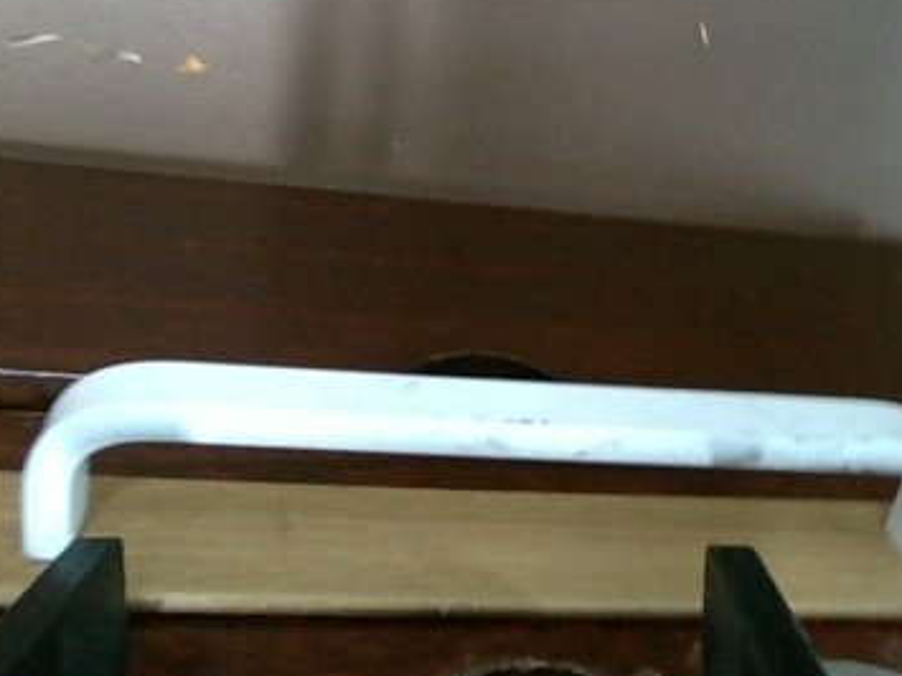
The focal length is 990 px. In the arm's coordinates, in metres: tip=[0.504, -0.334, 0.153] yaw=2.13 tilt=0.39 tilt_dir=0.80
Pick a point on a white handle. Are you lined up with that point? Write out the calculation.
White handle: pixel (133, 402)
Going straight down, the gripper lands at: (416, 568)
Offset right in the image ≈ -0.042 m
Offset up in the image ≈ 0.035 m
Image right, in the arm's axes = (cos(yaw), sin(yaw)) = (cos(2.13), sin(2.13)) = (-0.531, 0.848)
Image up, in the arm's axes = (-sin(yaw), cos(yaw)) = (-0.848, -0.531)
Move = offset right × image right + offset up × image up = -0.042 × (-0.531, 0.848) + 0.035 × (-0.848, -0.531) = (-0.007, -0.054) m
Goal = tip + move = (0.504, -0.334) + (-0.007, -0.054) = (0.497, -0.388) m
Length of the move = √((-0.007)² + (-0.054)²) = 0.054 m
Lined up (within 0.02 m)? 0.054 ≥ 0.02, so no
